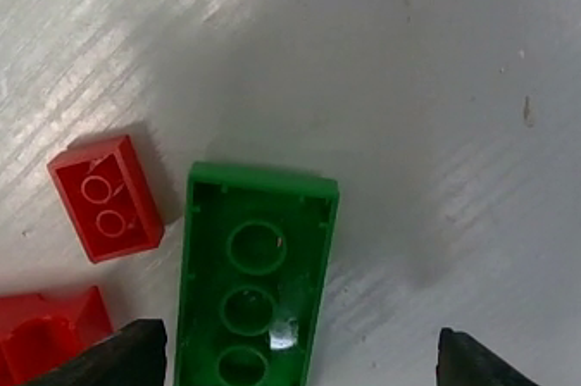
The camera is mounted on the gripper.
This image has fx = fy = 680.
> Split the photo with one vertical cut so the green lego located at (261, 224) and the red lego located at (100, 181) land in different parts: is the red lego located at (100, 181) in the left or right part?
left
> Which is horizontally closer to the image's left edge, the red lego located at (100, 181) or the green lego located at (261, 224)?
the red lego
